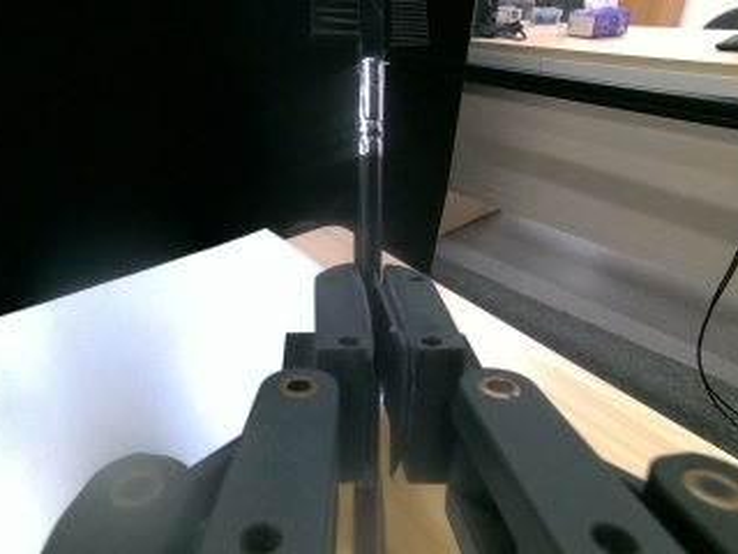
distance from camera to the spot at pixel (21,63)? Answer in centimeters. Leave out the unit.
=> 57.3
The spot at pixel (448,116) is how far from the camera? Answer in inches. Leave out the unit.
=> 51.1
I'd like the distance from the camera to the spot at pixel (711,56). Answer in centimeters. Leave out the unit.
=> 113.0
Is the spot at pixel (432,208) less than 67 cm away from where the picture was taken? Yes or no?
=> no
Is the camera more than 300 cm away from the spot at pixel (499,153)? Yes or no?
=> no
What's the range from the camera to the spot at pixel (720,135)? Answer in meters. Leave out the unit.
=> 1.147
